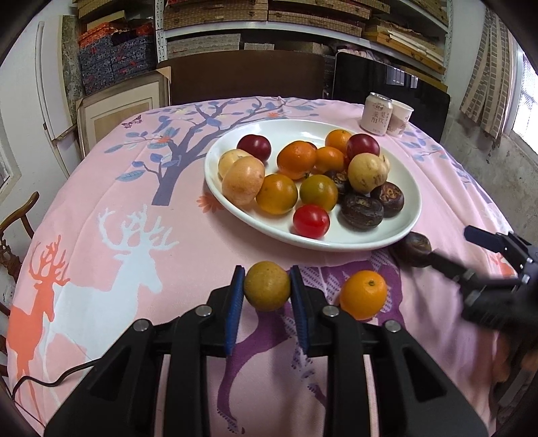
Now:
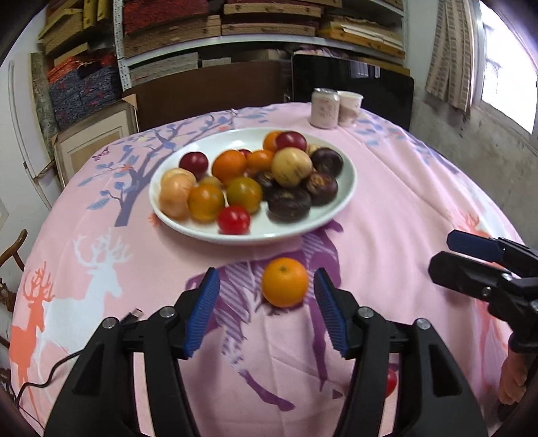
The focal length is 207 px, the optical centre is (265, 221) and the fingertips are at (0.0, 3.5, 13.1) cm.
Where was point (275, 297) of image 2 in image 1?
[357, 311]
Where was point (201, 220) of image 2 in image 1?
[269, 213]
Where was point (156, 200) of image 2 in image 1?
[215, 183]
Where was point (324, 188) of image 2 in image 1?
[394, 200]
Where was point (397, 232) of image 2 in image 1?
[444, 252]
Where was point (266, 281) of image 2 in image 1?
[348, 293]
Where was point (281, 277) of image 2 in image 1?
[365, 291]
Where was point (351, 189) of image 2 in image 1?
[419, 206]
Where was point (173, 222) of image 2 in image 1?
[241, 212]
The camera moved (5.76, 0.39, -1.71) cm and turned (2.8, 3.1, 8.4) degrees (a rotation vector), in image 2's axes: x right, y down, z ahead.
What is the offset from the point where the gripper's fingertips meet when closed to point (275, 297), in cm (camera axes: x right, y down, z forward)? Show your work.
Match in image 1: (357, 311)
Lens distortion: too large to triangulate
Estimated depth ≈ 13.9 cm
Right of the camera ≈ 0.7 cm
Down from the camera ≈ 5.4 cm
From the fingertips = (right, down, depth) - fingertips = (0.7, 5.4, 13.9) - (0.0, 3.5, 13.1) = (0.7, 1.9, 0.8) cm
Between the fingers? no
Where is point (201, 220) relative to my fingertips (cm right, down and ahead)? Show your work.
Match in image 1: (269, 213)
Lens distortion: small
With the camera's turn undone = (269, 213) rotated by (-2.8, -3.1, -8.4) degrees = (257, 223)
Disparity in x = 257 - 201 = 56 px
Pixels from centre = 257 - 265 = -8 px
Depth = (focal length × move right - pixels from centre × move ahead) / disparity = (207 × 5.76 - (-8) × (-1.71)) / 56 = (1192.32 - 13.68) / 56 = 1178.64 / 56 = 21.0 cm
Right of the camera ≈ -6.8 cm
Down from the camera ≈ -0.1 cm
From the fingertips = (right, down, depth) - fingertips = (-6.8, -0.1, 21.0) - (0.0, 3.5, 13.1) = (-6.8, -3.6, 7.9) cm
Between the fingers? no
